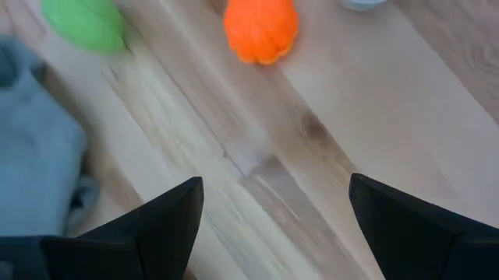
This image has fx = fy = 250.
How far are the fingers' ends from the orange pumpkin toy at (260, 20)? (in mm)
Answer:
110 millimetres
